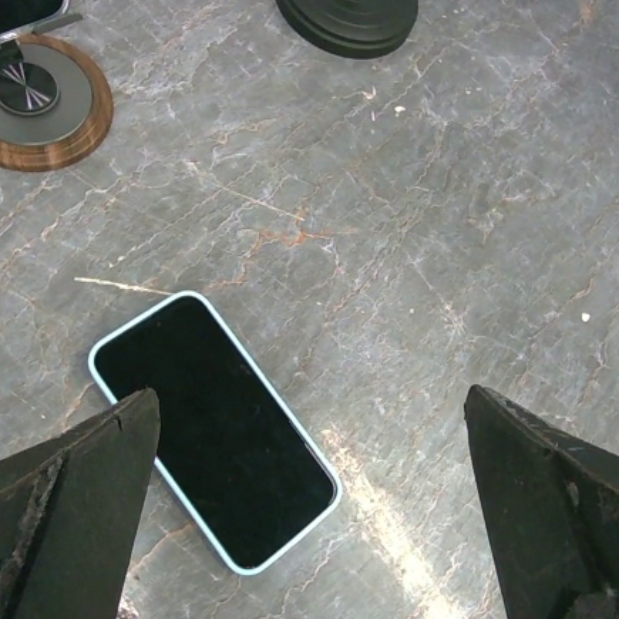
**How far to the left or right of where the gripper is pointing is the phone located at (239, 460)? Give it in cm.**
left: 4.1 centimetres

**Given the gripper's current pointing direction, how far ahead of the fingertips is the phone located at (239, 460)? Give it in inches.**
2.3 inches

